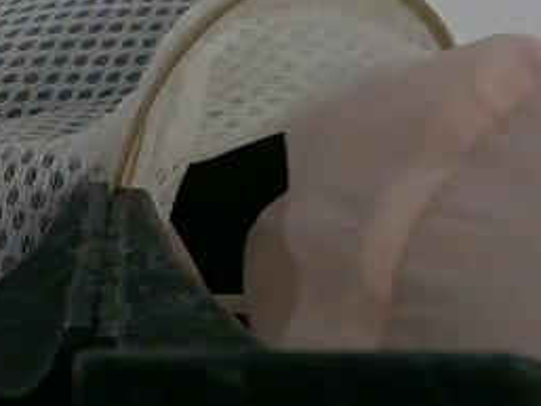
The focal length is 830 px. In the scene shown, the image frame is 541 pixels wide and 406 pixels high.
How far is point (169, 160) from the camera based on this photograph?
0.516ft

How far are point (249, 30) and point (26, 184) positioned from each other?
2.37 inches

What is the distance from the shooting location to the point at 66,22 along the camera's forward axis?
20.1 cm

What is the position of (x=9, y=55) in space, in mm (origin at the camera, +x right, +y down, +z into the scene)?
(-65, -36, 196)

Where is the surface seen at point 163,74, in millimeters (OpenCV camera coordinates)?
(-21, -25, 161)

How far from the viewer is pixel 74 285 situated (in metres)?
0.10

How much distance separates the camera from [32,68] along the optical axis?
0.628 ft

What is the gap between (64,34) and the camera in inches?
7.78

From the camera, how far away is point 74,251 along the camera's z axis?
0.352ft

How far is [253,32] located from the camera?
18.2cm

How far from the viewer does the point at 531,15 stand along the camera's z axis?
0.36m

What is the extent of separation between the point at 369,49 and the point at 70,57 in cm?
7.0

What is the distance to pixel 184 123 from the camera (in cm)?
16.2

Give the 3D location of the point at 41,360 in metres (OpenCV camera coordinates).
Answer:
(-0.021, 0.014, 0.073)
